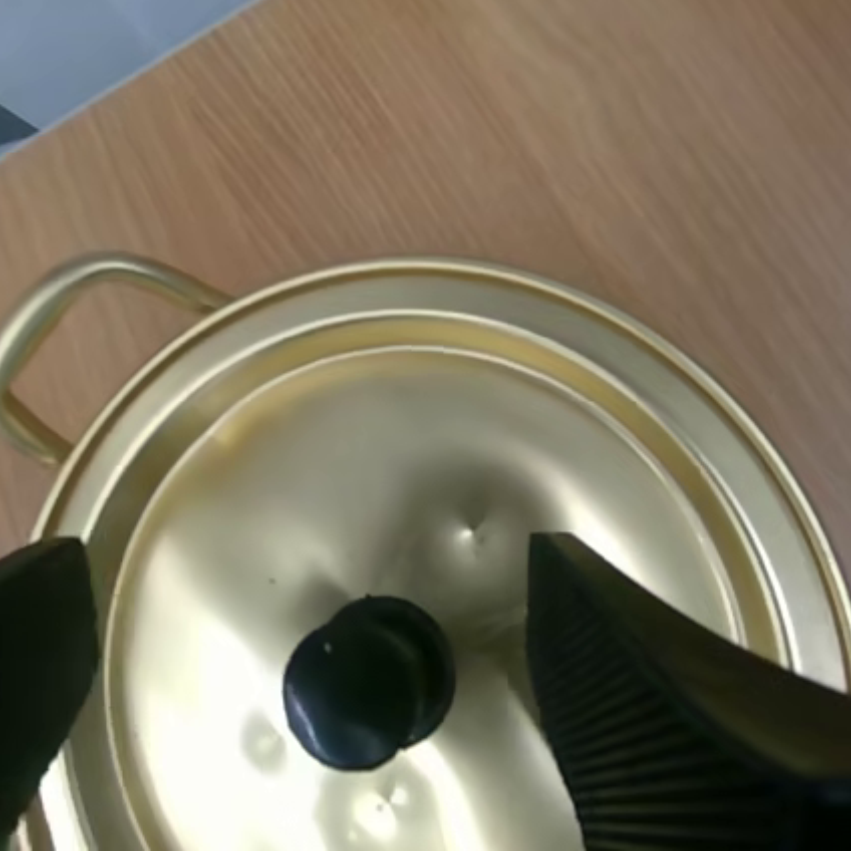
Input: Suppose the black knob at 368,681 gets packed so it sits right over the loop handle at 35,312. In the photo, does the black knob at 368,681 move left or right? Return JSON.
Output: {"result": "left"}
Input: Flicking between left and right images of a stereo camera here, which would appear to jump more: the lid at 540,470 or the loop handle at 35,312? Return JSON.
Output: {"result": "the lid"}
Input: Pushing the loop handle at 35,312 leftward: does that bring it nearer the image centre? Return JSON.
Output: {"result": "no"}
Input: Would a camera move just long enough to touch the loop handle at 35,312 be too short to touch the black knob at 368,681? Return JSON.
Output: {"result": "no"}
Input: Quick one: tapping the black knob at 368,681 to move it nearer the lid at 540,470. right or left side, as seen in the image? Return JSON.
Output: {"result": "left"}
